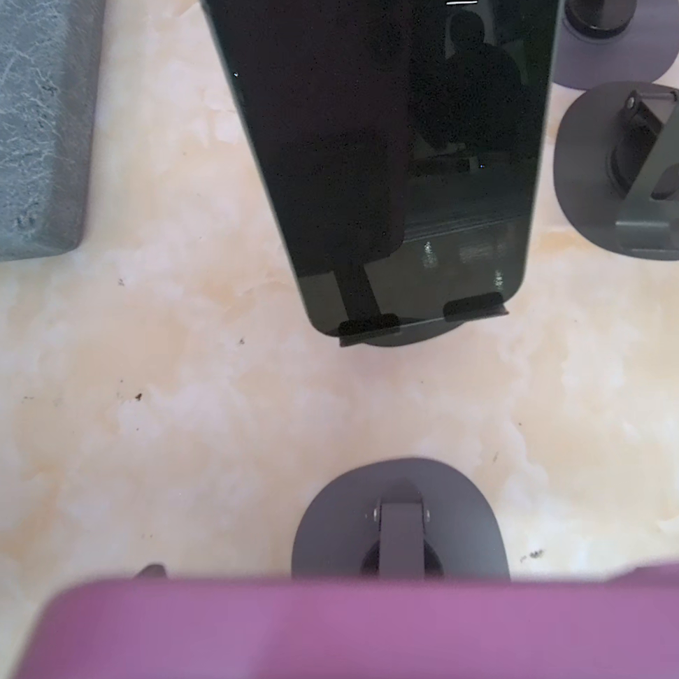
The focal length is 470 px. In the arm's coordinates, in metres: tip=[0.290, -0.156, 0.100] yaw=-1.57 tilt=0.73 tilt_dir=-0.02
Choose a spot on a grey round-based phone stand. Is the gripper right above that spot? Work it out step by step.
Grey round-based phone stand: pixel (401, 524)
Where the gripper would land: (395, 533)
Error right in the image ≈ 0.002 m
Error up in the image ≈ 0.003 m
Image right, in the arm's axes = (cos(yaw), sin(yaw)) = (cos(-1.57), sin(-1.57)) = (0.001, -1.000)
Image up, in the arm's axes = (-sin(yaw), cos(yaw)) = (1.000, 0.001)
Move = error right * image right + error up * image up = 0.002 * (0.001, -1.000) + 0.003 * (1.000, 0.001) = (0.003, -0.002) m
New position = tip + move = (0.290, -0.156) + (0.003, -0.002) = (0.293, -0.158) m
Distance to move = sqrt(0.003^2 + (-0.002)^2) = 0.004 m
Lined up (within 0.02 m)? 0.004 < 0.02, so yes
